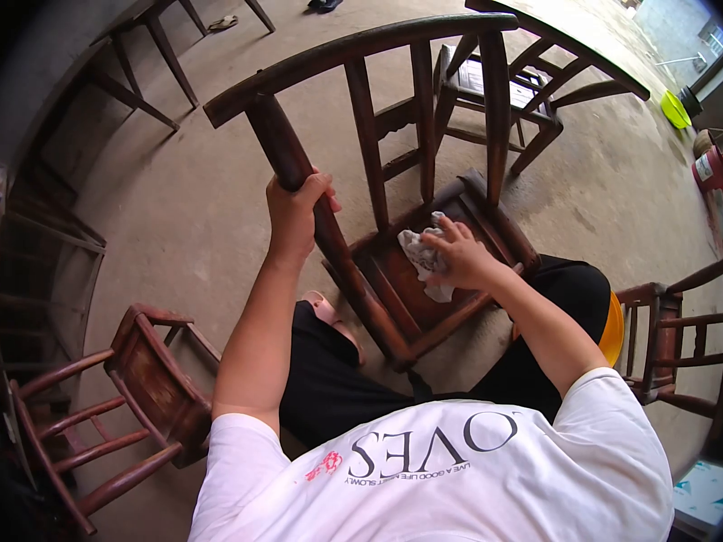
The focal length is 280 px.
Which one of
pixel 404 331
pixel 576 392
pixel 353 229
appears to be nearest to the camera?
pixel 576 392

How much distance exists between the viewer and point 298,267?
12.48 inches

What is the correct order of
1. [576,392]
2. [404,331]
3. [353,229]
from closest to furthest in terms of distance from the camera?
[576,392], [404,331], [353,229]

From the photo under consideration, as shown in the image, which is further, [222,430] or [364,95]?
[364,95]

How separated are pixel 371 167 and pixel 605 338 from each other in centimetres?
46.7

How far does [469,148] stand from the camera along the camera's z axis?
0.852 metres

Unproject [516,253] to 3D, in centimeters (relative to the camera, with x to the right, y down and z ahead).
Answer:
(31.0, -3.5, 49.5)

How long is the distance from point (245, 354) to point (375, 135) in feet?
1.003

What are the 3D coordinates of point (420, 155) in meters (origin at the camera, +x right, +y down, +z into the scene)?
(0.091, -0.182, 0.403)

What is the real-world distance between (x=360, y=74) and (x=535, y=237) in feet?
2.694

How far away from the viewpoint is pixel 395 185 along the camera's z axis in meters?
0.849

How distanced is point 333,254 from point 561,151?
3.767 feet

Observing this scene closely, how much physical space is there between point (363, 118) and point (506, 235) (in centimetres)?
36.5

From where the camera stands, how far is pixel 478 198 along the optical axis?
50.7 cm

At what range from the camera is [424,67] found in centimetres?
26.2

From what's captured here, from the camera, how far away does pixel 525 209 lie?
82.8cm

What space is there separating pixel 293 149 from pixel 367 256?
0.955 feet

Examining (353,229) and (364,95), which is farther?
(353,229)

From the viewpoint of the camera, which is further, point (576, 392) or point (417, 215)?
point (417, 215)

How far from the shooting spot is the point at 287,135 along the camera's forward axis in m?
0.247

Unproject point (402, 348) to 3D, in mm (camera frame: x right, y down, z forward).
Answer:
(70, 134, 466)

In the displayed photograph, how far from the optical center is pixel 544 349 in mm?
300

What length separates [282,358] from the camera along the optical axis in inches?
12.20
